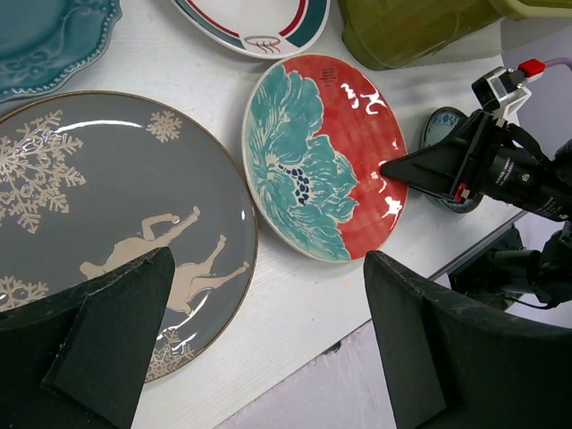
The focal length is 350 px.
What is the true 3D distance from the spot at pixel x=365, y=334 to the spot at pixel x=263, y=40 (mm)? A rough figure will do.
Estimated: 330 mm.
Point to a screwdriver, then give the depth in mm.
There isn't a screwdriver in this view.
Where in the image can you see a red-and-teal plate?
x=322, y=156
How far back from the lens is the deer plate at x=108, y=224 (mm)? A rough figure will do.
Approximately 263 mm.
